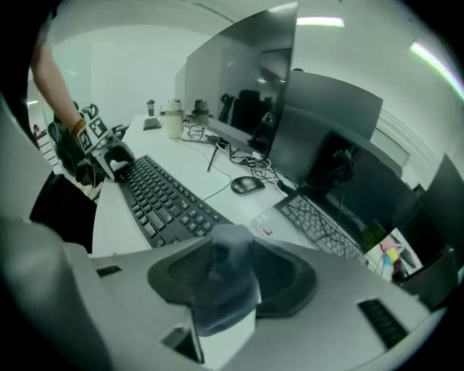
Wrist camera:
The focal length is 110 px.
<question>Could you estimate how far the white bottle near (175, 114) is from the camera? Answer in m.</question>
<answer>The camera is 0.470 m from the white bottle near (175, 114).</answer>
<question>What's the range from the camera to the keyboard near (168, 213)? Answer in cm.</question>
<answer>Around 18.6 cm.</answer>
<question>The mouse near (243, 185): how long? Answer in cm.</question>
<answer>Approximately 10.1 cm.</answer>
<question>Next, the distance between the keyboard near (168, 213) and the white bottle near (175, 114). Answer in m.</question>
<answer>0.532 m</answer>
